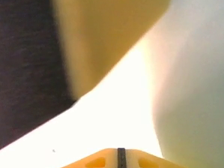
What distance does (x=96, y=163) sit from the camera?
83mm

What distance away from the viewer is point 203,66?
87 millimetres

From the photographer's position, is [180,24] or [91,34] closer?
[91,34]

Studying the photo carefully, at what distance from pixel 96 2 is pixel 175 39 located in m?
0.042

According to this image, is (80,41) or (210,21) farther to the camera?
(210,21)

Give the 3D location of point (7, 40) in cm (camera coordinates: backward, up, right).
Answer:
(-4.9, 0.7, -1.8)

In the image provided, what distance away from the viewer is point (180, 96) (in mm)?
95

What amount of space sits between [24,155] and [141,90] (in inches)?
3.99

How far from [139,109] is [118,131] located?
0.052 feet

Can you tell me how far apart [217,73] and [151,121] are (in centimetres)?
3.1

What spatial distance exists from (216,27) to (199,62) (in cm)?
1.2

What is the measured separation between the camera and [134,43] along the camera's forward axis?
0.214ft

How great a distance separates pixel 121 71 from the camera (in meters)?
0.108

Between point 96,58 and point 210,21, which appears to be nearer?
point 96,58

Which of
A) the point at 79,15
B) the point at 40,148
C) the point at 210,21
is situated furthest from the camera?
the point at 40,148

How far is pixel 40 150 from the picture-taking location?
0.162m

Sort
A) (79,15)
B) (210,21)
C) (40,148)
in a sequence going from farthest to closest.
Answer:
(40,148) → (210,21) → (79,15)

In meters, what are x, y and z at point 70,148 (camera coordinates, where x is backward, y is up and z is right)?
(-0.143, -0.030, -0.019)

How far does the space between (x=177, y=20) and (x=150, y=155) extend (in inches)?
1.59

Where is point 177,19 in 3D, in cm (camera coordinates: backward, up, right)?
(-8.7, 2.0, 2.0)

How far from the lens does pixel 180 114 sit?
3.82 inches

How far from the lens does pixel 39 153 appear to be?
0.163 m

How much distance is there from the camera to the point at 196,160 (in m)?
0.099
